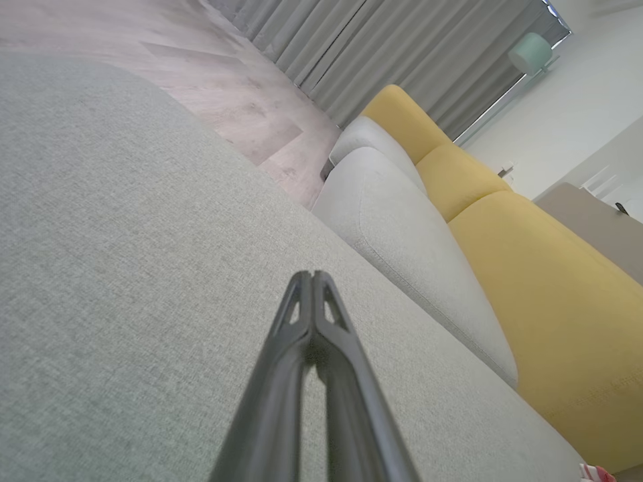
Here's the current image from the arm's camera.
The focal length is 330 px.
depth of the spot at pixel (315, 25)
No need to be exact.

About 3.2 m.

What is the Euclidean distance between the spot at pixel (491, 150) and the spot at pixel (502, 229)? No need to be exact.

About 1.6 m.

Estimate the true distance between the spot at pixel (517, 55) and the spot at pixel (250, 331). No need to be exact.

About 3.4 m.

